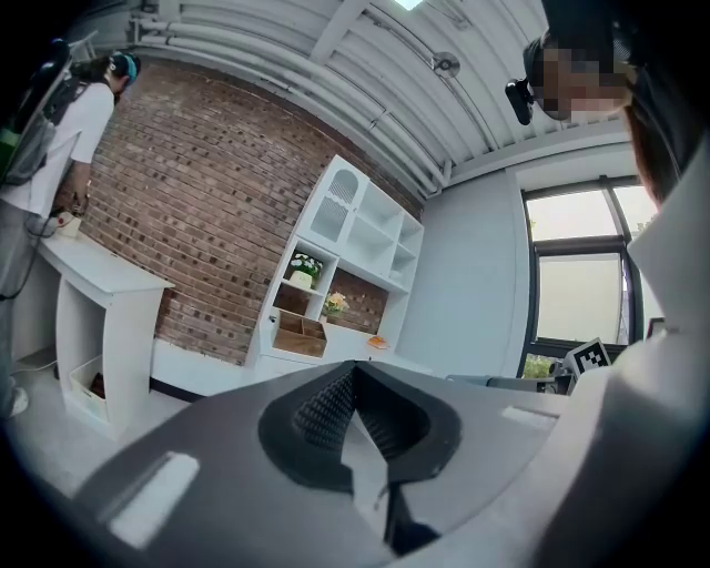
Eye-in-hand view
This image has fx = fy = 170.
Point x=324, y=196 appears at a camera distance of 96cm.
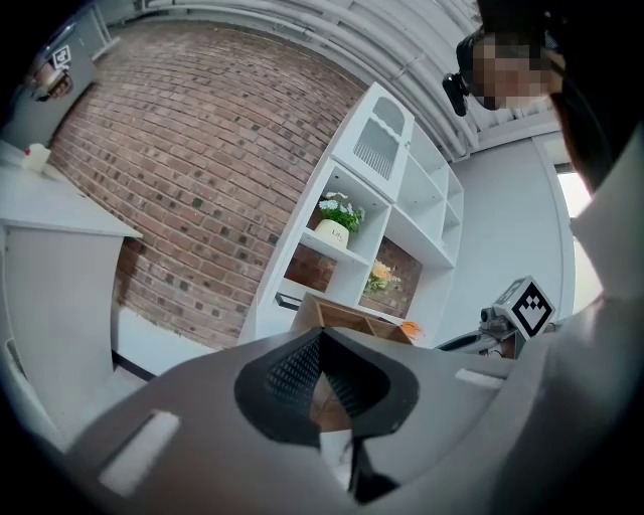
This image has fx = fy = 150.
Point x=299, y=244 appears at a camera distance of 73cm.
